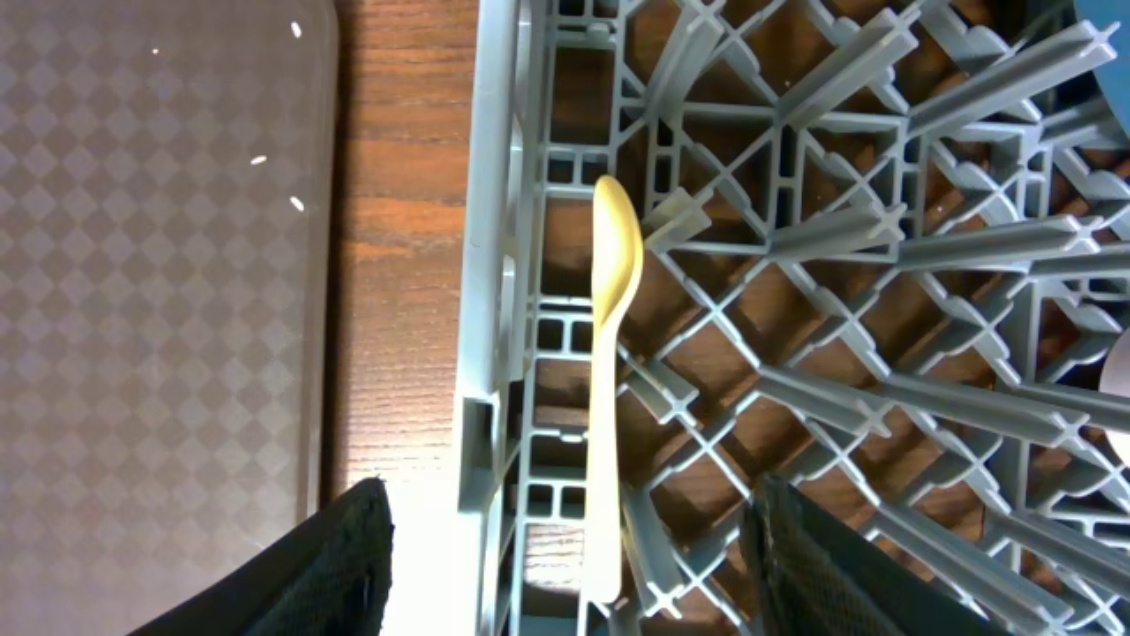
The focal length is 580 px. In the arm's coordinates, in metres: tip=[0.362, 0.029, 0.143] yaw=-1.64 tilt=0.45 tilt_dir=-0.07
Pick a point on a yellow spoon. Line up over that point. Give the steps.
Yellow spoon: pixel (618, 241)
Where the gripper would land: (561, 403)
Gap right in the image ≈ 0.015 m
Gap up in the image ≈ 0.055 m
Image right, in the arm's axes = (cos(yaw), sin(yaw)) = (cos(-1.64), sin(-1.64)) = (-0.069, -0.998)
Image up, in the arm's axes = (-sin(yaw), cos(yaw)) = (0.998, -0.069)
Move = gap right * image right + gap up * image up = 0.015 * (-0.069, -0.998) + 0.055 * (0.998, -0.069) = (0.054, -0.019) m
Goal = tip + move = (0.362, 0.029) + (0.054, -0.019) = (0.416, 0.010) m
Length of the move = sqrt(0.054^2 + (-0.019)^2) = 0.057 m
Already lined up (within 0.02 m)? 0.057 >= 0.02, so no
